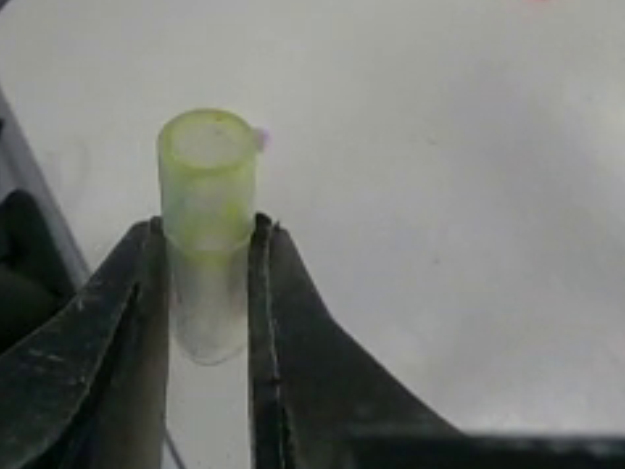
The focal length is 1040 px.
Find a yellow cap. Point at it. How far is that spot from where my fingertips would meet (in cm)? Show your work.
Where the fingertips would meet: pixel (210, 246), depth ≈ 14.9 cm
Yellow cap: pixel (207, 162), depth ≈ 12.7 cm
Forward = object depth − fingertip depth = 12.7 − 14.9 = -2.2 cm
Right of the fingertips ≈ 0.0 cm
Down from the fingertips ≈ -1.3 cm
Distance = √(forward² + right² + down²) = √((-2.2)² + 0.0² + (-1.3)²) = 2.6 cm
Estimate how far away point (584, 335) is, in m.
0.416
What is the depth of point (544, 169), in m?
0.455
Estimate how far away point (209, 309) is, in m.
0.145
